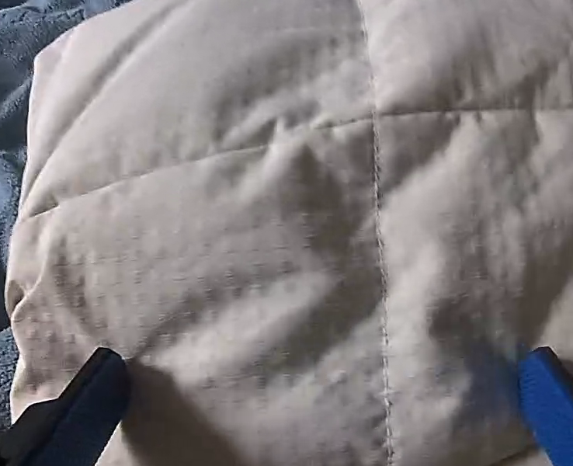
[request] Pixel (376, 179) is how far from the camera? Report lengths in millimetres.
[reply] approximately 116 mm
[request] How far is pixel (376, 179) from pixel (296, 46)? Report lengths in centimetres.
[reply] approximately 4.8 cm
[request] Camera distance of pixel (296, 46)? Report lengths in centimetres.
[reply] approximately 13.1 cm
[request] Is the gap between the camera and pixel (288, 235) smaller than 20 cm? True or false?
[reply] true
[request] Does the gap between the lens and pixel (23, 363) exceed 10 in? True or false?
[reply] false
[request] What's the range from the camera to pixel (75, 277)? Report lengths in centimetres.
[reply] approximately 11.9 cm
